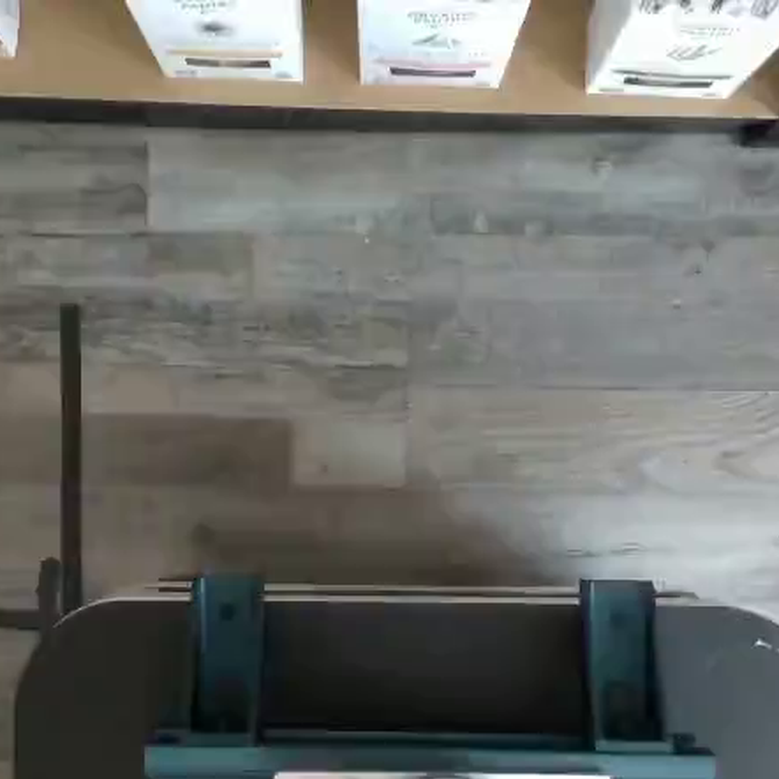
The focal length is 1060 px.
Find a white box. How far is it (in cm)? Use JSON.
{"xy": [416, 43], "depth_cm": 81.5}
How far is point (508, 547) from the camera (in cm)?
99.1
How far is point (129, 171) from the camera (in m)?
1.00
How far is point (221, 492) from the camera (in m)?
1.00
